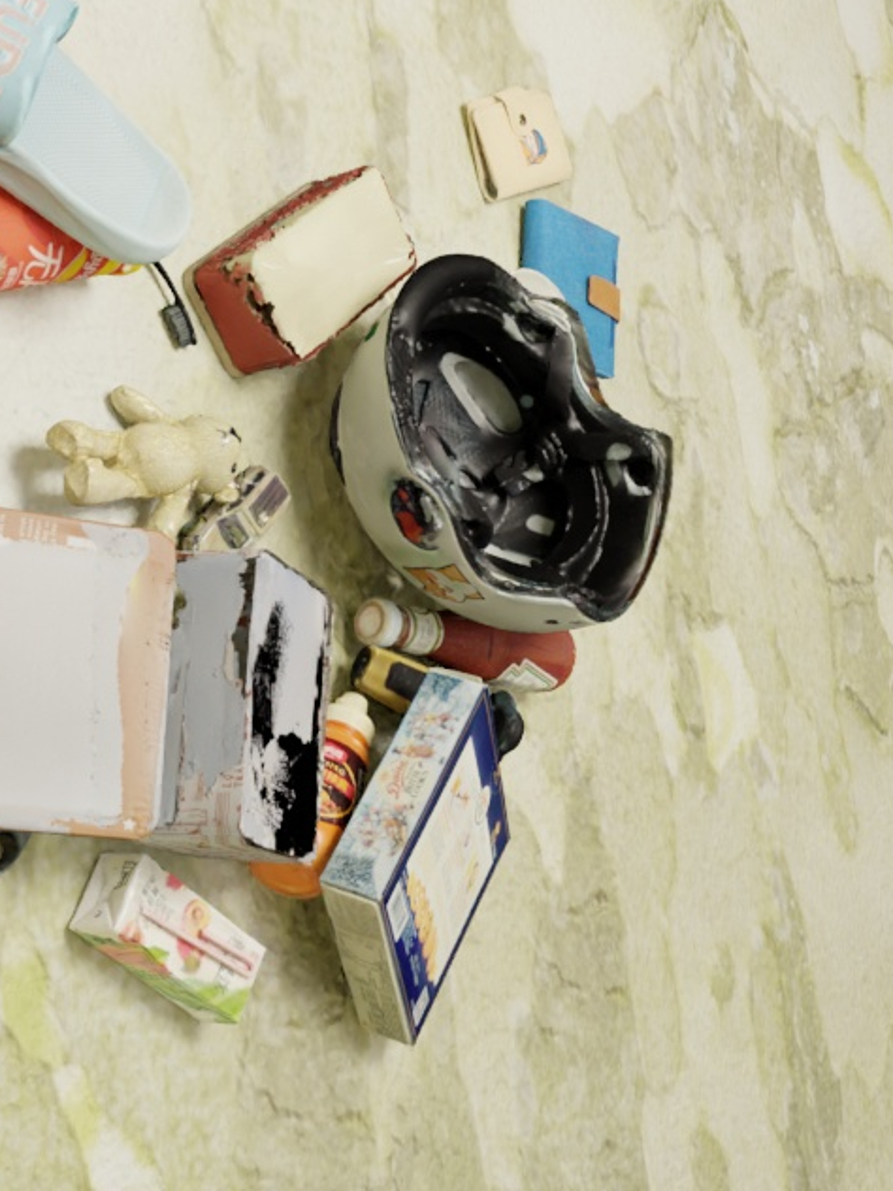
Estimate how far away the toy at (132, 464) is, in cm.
105.2
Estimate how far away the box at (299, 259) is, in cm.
117.1
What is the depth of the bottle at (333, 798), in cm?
113.1
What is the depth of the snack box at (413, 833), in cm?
114.7
